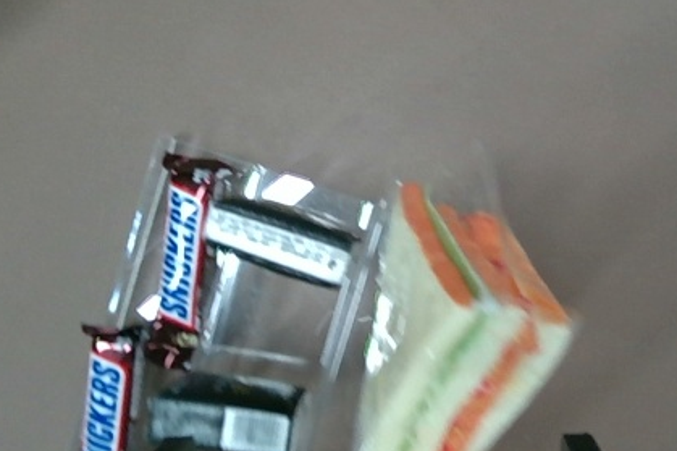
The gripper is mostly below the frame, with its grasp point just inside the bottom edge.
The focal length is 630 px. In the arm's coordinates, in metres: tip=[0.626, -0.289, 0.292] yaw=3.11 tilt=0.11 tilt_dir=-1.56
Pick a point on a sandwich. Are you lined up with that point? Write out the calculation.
Sandwich: at (458, 348)
Spot straight below the gripper: (401, 363)
Gap right in the image ≈ 0.021 m
Gap up in the image ≈ 0.010 m
Image right, in the arm's axes = (cos(yaw), sin(yaw)) = (cos(3.11), sin(3.11)) = (-1.000, 0.032)
Image up, in the arm's axes = (-sin(yaw), cos(yaw)) = (-0.032, -1.000)
Move = gap right * image right + gap up * image up = 0.021 * (-1.000, 0.032) + 0.010 * (-0.032, -1.000) = (-0.021, -0.009) m
Target = tip + move = (0.626, -0.289) + (-0.021, -0.009) = (0.605, -0.298) m
Length of the move = sqrt((-0.021)^2 + (-0.009)^2) = 0.023 m
Lined up (within 0.02 m)? 0.023 >= 0.02, so no
